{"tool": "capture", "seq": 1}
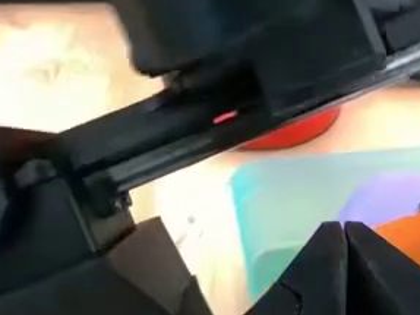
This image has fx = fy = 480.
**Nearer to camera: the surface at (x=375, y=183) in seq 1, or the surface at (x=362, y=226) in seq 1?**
surface at (x=362, y=226) in seq 1

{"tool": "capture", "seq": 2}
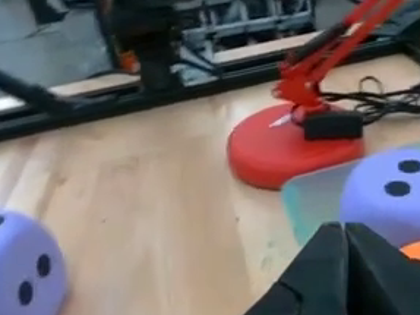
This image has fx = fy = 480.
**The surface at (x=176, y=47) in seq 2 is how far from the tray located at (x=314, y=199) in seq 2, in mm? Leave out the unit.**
391

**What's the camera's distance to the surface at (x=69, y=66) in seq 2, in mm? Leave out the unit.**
3473

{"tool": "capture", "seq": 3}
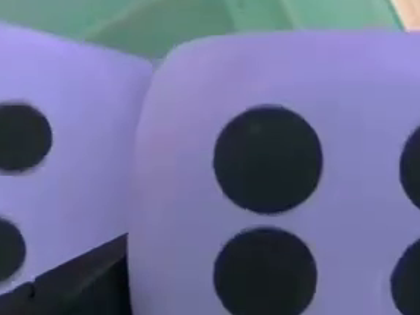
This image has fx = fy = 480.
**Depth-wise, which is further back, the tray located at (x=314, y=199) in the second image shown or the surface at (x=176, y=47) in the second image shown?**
surface at (x=176, y=47) in the second image shown

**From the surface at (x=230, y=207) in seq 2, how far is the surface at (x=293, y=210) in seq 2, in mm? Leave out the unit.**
114

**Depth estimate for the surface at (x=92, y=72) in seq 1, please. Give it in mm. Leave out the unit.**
341

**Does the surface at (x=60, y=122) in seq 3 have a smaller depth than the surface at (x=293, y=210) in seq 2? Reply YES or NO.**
YES

